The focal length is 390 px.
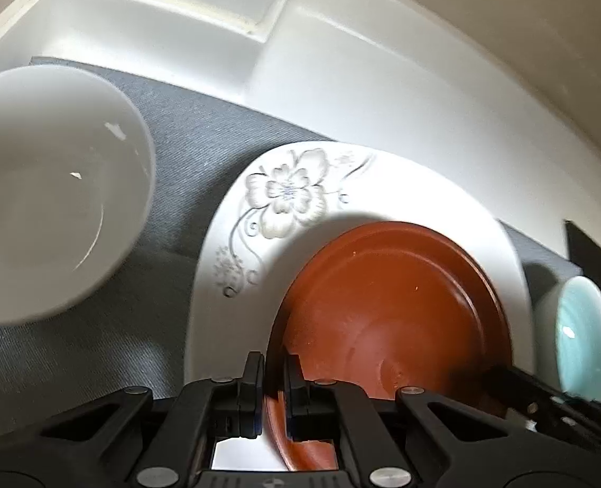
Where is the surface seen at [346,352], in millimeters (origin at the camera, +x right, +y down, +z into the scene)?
(21, 49, 175)

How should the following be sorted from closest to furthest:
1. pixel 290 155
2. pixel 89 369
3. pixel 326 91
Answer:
pixel 89 369
pixel 290 155
pixel 326 91

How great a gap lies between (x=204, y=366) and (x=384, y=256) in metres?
0.096

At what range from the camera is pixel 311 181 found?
202 mm

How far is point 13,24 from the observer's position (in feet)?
0.487

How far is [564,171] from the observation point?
15.67 inches

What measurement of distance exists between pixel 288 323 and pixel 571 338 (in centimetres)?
27.2

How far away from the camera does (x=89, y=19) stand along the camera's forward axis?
186mm

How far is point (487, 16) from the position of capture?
279mm

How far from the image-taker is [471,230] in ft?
0.776

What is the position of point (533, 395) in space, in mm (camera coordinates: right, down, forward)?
(122, 76, 168)

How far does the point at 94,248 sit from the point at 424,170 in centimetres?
18.8

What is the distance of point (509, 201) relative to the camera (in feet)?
1.046

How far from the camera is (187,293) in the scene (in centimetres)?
18.2

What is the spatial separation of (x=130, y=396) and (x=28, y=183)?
0.144 m

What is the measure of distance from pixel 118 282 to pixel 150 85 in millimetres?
119

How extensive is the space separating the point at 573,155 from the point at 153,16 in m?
0.445

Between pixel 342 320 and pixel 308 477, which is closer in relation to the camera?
pixel 308 477

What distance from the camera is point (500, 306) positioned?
19.6 cm

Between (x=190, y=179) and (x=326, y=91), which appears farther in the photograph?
(x=326, y=91)

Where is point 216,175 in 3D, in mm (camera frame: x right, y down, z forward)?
(-45, -38, 209)

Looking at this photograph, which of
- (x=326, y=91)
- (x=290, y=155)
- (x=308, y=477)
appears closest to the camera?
(x=308, y=477)
